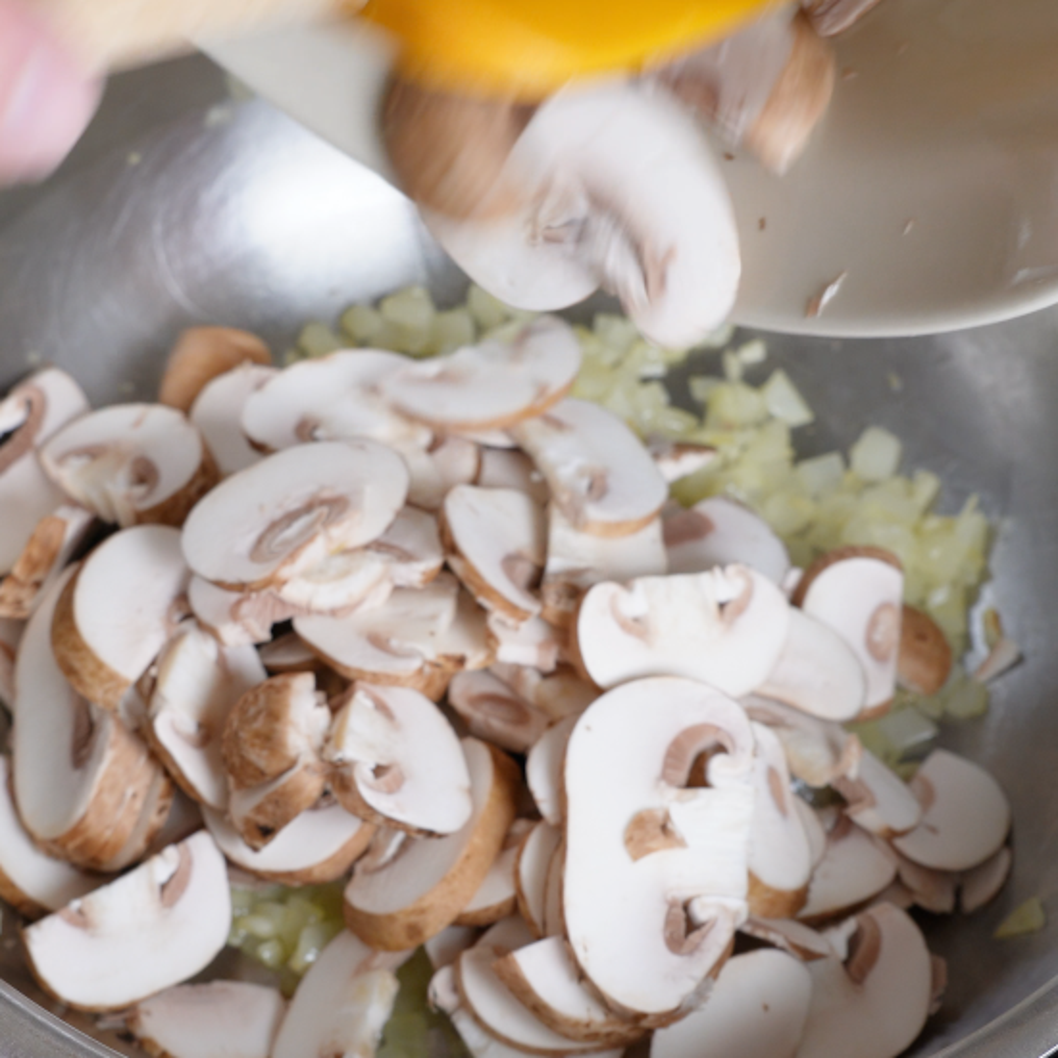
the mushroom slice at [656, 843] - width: 28 mm
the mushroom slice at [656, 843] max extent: 52 mm
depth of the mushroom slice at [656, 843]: 245 mm
